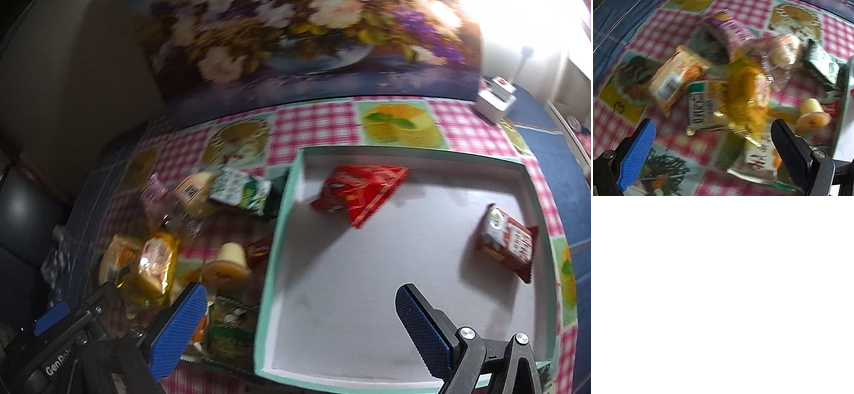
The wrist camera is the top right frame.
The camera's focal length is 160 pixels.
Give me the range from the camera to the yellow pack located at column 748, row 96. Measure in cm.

approximately 17.6 cm

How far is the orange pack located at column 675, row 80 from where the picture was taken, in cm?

approximately 22.8 cm

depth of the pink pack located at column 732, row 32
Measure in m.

approximately 0.252 m

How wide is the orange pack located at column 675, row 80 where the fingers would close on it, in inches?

approximately 1.8 in

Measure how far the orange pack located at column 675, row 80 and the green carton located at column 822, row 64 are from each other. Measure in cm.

approximately 21.9 cm

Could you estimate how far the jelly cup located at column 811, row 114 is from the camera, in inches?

approximately 6.7 in

